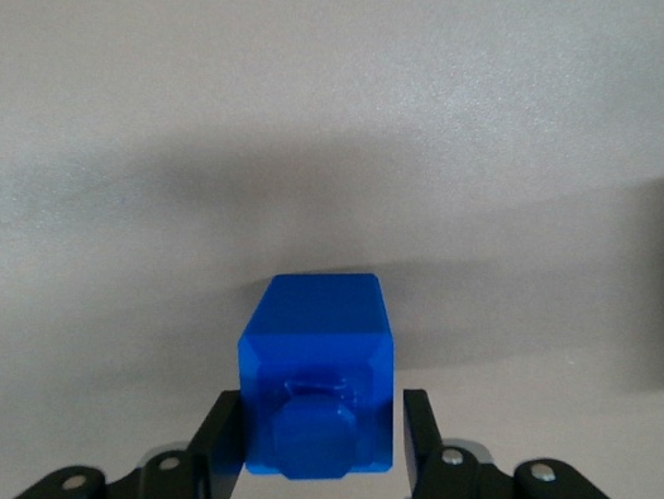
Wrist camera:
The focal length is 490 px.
what is distance of the surface at (39, 452) to the camera
In centimeters, please. Round it. Return JSON.
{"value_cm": 24}

Q: distance between the surface at (553, 318) and the surface at (419, 264), in centimeters? Round it. Return JSON.
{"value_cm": 6}

How far back from the lens is the surface at (553, 318), in centimeters? Round it. Return JSON.
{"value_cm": 21}

the camera and the surface at (407, 19) more than 40 centimeters apart? Return JSON.
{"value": false}

Distance, the surface at (407, 19) to the surface at (564, 137), in centimeters? Round it. Return JSON.
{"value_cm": 8}

How far back from the lens is the surface at (564, 137), in centimeters? Round it. Return JSON.
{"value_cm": 19}

